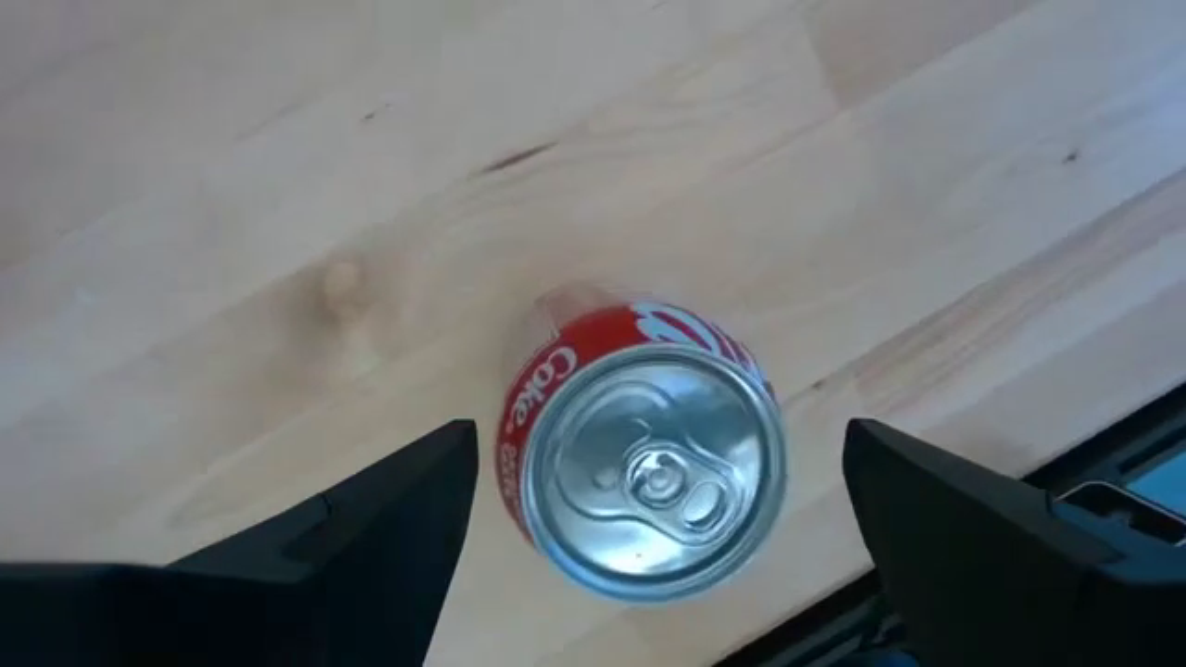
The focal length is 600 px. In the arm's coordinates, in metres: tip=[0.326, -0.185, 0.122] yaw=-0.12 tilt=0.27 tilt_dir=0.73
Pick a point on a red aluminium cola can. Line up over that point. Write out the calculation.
Red aluminium cola can: pixel (643, 473)
Going straight down, the gripper lands at: (626, 412)
Offset right in the image ≈ 0.004 m
Offset up in the image ≈ -0.015 m
Image right, in the arm's axes = (cos(yaw), sin(yaw)) = (cos(-0.12), sin(-0.12)) = (0.993, -0.120)
Image up, in the arm's axes = (-sin(yaw), cos(yaw)) = (0.120, 0.993)
Move = offset right · image right + offset up · image up = 0.004 · (0.993, -0.120) + (-0.015) · (0.120, 0.993) = (0.002, -0.015) m
Goal = tip + move = (0.326, -0.185) + (0.002, -0.015) = (0.328, -0.200) m
Distance to move = √(0.002² + (-0.015)²) = 0.015 m
Lined up already (within 0.02 m)? 0.015 < 0.02, so yes
